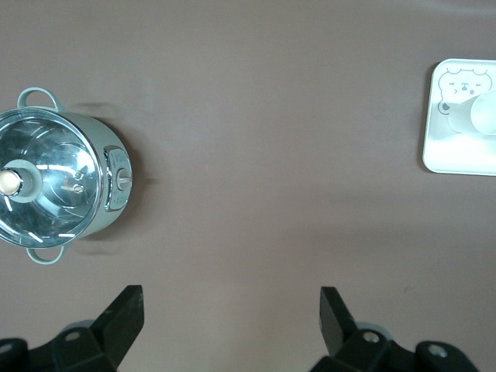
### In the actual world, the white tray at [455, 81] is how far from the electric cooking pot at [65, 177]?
Roughly 779 millimeters in a straight line.

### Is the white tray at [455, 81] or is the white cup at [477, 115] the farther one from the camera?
The white tray, by depth.

